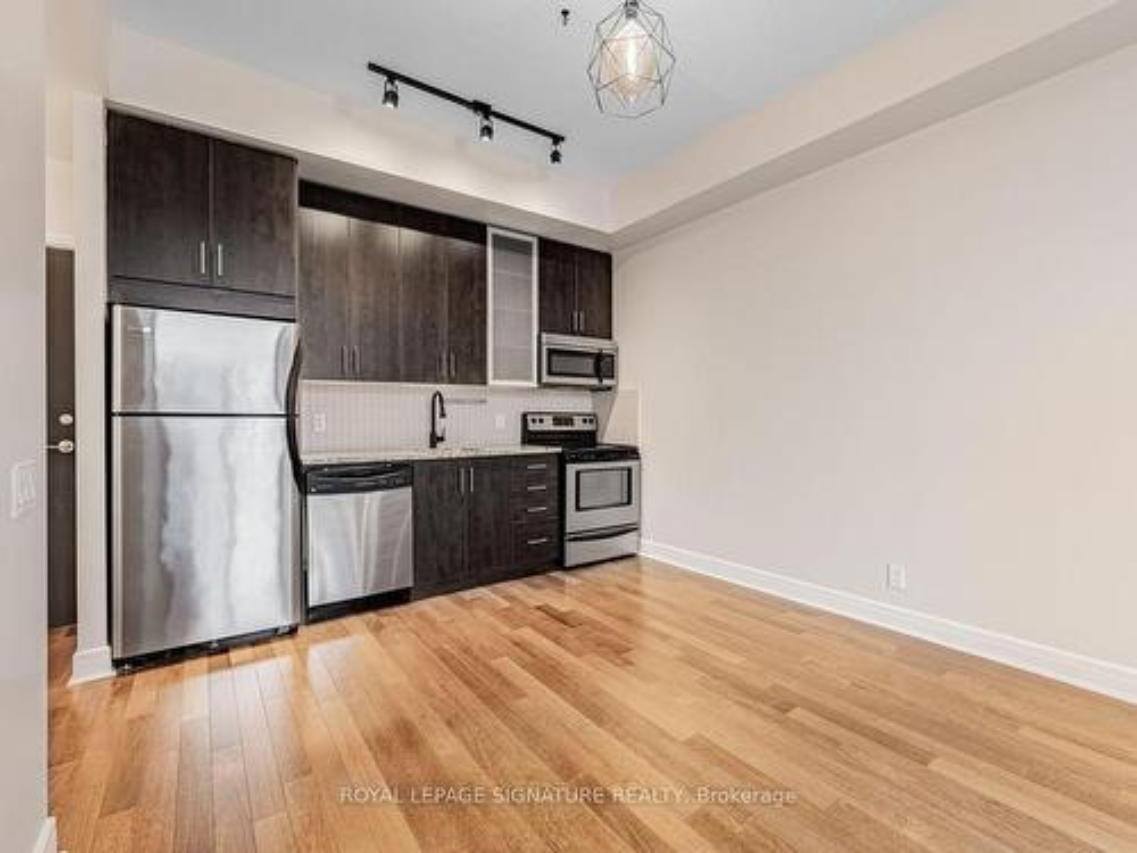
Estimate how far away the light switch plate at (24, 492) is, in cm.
130.4
